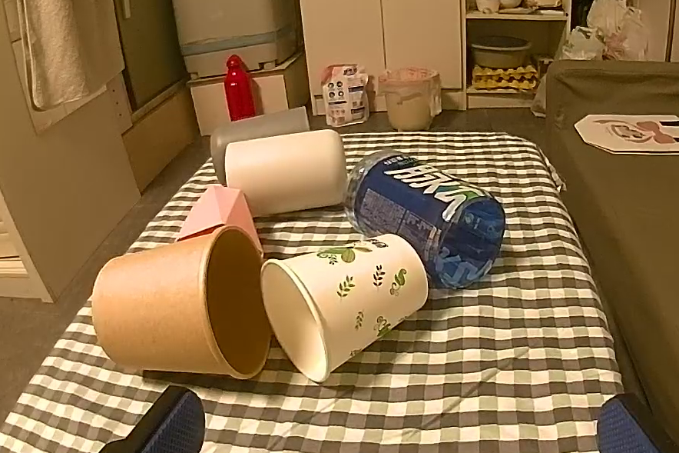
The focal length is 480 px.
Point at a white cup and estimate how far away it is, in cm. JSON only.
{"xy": [328, 302], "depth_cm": 23.3}
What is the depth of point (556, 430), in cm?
22.1
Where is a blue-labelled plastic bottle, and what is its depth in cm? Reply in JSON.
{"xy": [448, 219], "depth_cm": 28.0}
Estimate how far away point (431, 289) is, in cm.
31.8
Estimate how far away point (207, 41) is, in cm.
178.8
